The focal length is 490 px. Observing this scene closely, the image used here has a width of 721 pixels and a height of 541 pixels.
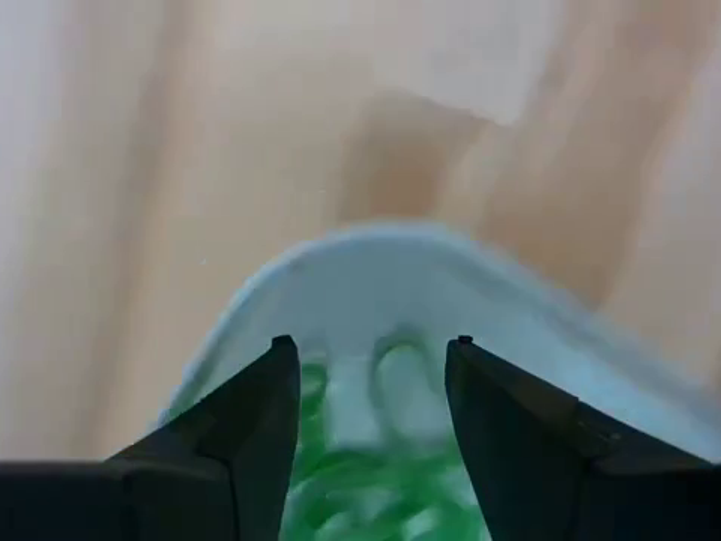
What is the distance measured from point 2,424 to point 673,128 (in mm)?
223

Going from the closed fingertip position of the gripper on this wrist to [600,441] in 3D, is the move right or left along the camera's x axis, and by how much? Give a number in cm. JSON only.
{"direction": "right", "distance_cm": 2.8}

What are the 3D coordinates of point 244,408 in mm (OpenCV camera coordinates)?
(-18, 21, 72)

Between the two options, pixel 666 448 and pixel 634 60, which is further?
pixel 634 60

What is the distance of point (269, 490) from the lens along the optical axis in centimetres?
7.7

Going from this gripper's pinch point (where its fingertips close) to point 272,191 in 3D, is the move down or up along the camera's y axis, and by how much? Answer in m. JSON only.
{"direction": "up", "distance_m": 0.043}

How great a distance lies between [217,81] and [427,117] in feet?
0.19

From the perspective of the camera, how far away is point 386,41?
13.3 centimetres

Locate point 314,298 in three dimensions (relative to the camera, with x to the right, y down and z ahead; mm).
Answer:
(-14, 8, 145)

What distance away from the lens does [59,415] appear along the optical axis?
148 millimetres

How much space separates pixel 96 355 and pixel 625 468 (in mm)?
142

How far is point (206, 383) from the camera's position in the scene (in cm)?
14.9

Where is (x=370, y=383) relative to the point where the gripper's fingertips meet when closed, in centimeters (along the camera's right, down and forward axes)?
(0.0, 1.5, 4.1)

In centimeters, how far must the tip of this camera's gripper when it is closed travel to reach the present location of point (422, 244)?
4.7

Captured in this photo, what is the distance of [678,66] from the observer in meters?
0.14

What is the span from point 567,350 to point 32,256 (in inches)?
6.49

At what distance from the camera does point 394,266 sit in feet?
0.48

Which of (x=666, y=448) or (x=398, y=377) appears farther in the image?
(x=398, y=377)

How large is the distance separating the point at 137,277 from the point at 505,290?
0.362 feet

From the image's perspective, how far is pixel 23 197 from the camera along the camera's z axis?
13.4 centimetres

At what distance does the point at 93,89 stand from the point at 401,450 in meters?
0.14

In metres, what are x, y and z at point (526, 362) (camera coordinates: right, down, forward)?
(0.052, 0.029, 0.155)

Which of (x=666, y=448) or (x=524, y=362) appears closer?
(x=666, y=448)

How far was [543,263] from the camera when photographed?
0.15 m

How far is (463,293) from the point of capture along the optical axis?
14.9cm
